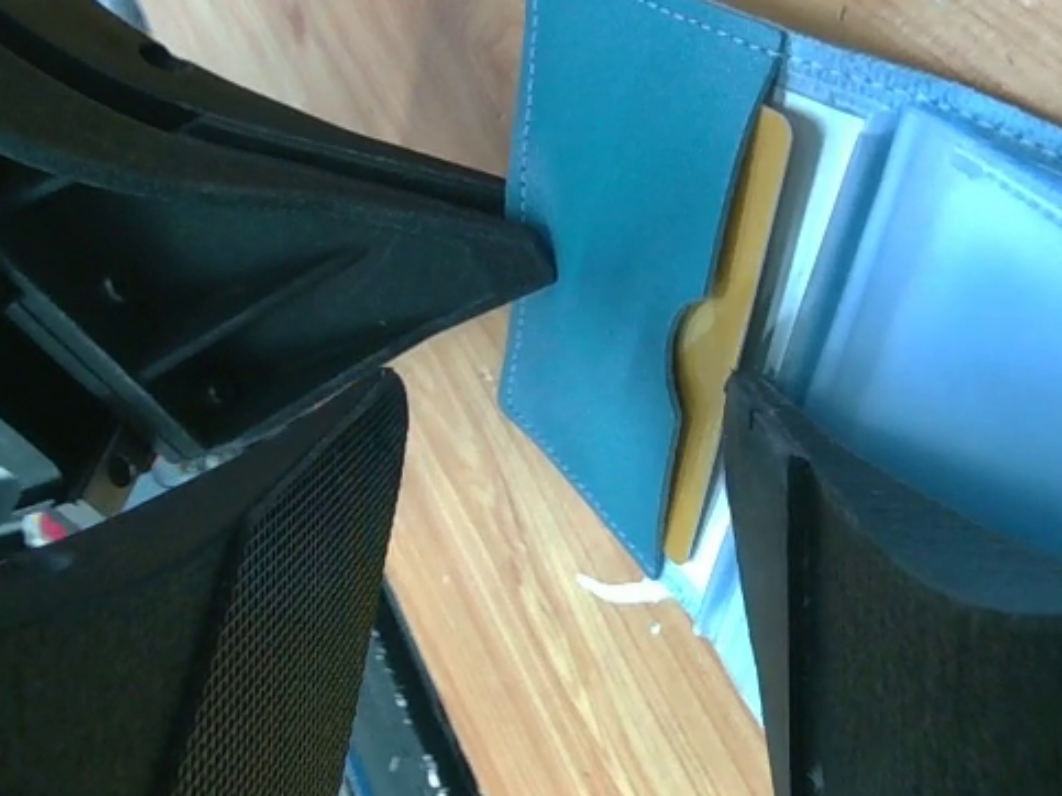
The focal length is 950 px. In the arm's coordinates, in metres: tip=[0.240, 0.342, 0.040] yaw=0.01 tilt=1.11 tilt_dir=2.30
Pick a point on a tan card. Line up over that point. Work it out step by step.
Tan card: at (711, 355)
Going straight down, the gripper lands at: (654, 379)
Error right in the picture: about 0.013 m
Error up in the picture: about 0.006 m
Picture right, in the arm's axes = (cos(yaw), sin(yaw)) = (cos(0.01), sin(0.01)) = (1.000, 0.010)
Picture up, in the arm's axes = (-sin(yaw), cos(yaw)) = (-0.010, 1.000)
Move = error right * picture right + error up * picture up = 0.013 * (1.000, 0.010) + 0.006 * (-0.010, 1.000) = (0.013, 0.006) m
New position = tip + move = (0.240, 0.342) + (0.013, 0.006) = (0.253, 0.348) m
Distance to move = sqrt(0.013^2 + 0.006^2) = 0.014 m
Lined up to begin with (within 0.02 m)? 0.014 < 0.02, so yes
